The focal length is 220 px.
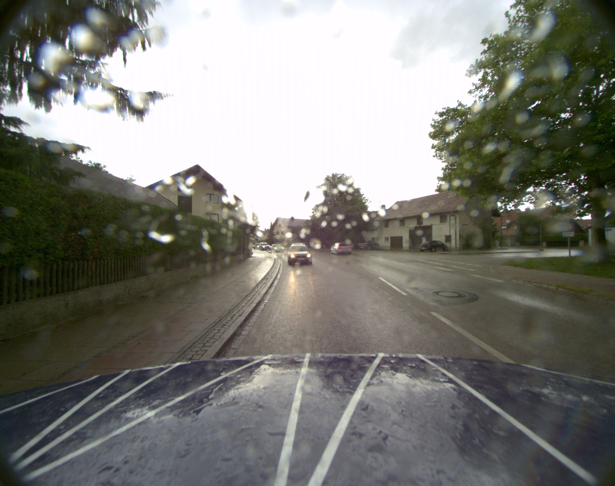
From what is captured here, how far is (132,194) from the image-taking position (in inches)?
406

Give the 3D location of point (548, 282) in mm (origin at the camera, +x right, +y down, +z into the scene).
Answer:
(8040, 1234, 7249)

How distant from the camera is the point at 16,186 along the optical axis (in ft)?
11.2

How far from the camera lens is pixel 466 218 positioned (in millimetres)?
28617

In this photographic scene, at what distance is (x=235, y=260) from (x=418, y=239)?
1092 inches

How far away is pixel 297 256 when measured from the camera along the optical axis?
15.3 metres

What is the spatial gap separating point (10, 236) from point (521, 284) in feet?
40.3

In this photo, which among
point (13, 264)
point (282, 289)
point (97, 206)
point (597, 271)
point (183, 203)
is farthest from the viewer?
point (183, 203)

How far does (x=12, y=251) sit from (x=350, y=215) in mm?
37226

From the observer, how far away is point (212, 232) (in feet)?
35.5

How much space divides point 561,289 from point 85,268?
11459mm

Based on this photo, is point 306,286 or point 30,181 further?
point 306,286

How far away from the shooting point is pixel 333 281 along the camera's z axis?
359 inches

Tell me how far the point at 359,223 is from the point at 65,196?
39.0 m

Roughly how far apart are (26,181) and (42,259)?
2.60 m

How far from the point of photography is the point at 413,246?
1309 inches

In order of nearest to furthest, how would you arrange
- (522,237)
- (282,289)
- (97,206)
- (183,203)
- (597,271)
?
(97,206) → (282,289) → (597,271) → (183,203) → (522,237)

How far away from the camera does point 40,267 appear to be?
12.0ft

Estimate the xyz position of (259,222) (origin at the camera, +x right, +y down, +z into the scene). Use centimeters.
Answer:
(-518, -236, 2257)

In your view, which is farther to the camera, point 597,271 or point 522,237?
point 522,237

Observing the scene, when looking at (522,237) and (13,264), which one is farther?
(522,237)

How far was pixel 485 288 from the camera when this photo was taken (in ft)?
22.6

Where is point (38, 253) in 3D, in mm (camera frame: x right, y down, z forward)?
(-4483, 127, 3580)
